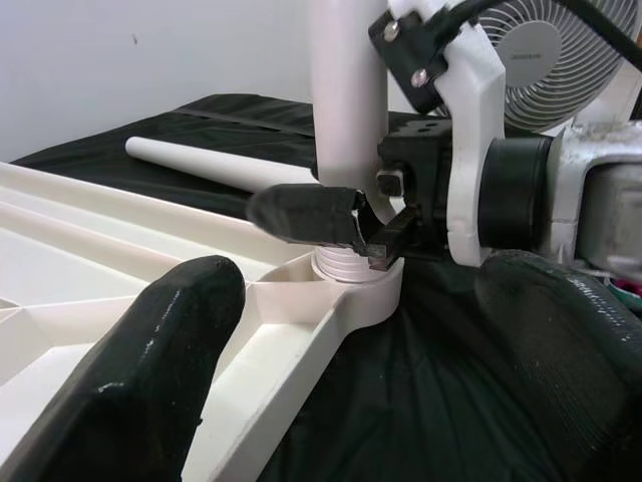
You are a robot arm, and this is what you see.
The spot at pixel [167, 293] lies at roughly 2.9 inches from the camera.
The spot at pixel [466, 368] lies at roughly 7.9 inches from the camera.
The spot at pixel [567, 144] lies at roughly 5.3 inches from the camera.
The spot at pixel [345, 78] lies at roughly 6.9 inches from the camera.
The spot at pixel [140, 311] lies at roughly 2.7 inches from the camera.
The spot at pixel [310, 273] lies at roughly 9.0 inches from the camera.
